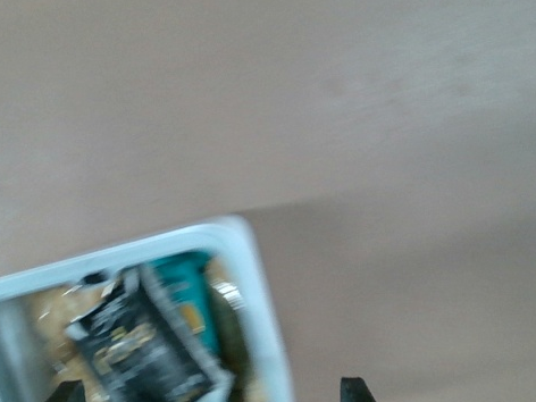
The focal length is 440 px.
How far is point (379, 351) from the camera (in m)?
0.326
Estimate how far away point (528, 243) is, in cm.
31.0
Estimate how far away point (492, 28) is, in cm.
29.6
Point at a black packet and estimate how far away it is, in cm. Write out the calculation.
Location: (142, 367)
Edge pixels: (99, 381), (183, 322)
Apparent span = √((183 - 99)² + (381 - 322)²) = 103 px
True span ≈ 5.2 cm
Depth = focal length × true span / apparent span = 440 × 5.2 / 103 = 22.2 cm
